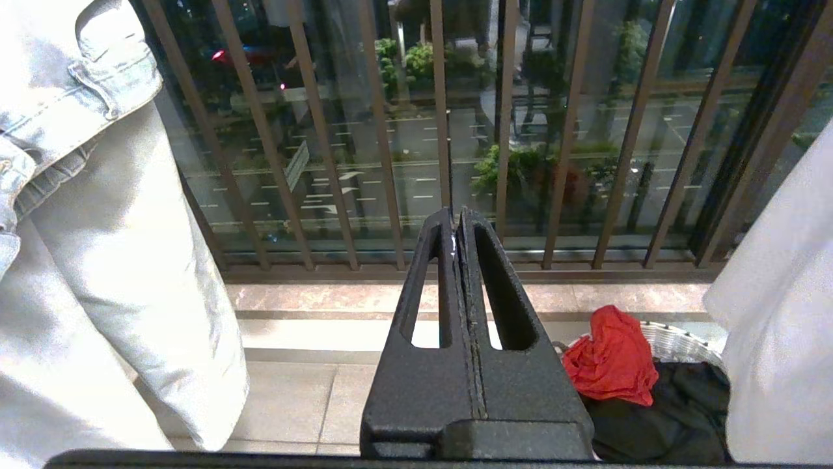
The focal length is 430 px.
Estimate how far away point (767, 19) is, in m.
0.733
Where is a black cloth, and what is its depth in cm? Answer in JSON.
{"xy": [657, 416], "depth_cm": 78.3}
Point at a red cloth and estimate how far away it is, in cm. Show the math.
Location: (612, 365)
Endpoints: (606, 400), (618, 308)
Span in pixels = sqrt((618 - 606)**2 + (400 - 308)**2) = 93 px
Real span ~ 17.9 cm
Depth = focal length * real span / span in pixels = 430 * 17.9 / 93 = 82.8 cm
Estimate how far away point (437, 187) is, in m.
0.976
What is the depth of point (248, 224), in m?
1.117
